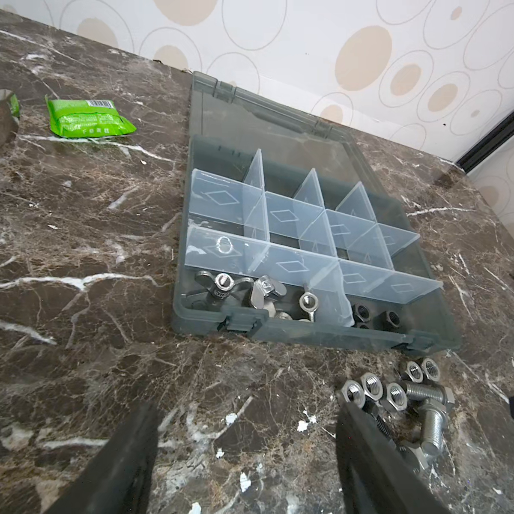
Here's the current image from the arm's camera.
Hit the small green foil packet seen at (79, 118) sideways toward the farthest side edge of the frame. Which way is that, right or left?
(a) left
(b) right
(b)
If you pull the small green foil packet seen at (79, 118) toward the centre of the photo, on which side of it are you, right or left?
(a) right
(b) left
(a)
